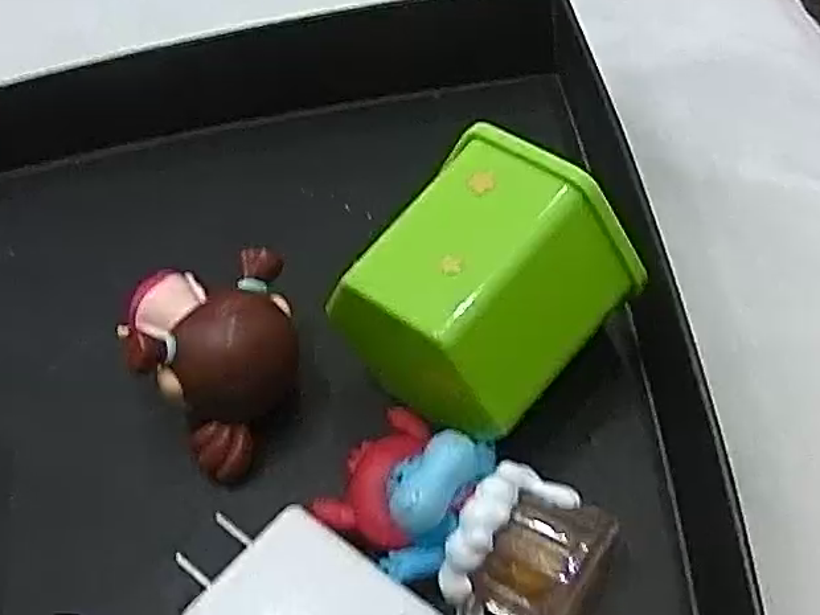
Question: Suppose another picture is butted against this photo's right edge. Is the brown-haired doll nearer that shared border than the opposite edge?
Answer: no

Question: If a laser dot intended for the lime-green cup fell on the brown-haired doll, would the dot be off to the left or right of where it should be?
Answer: left

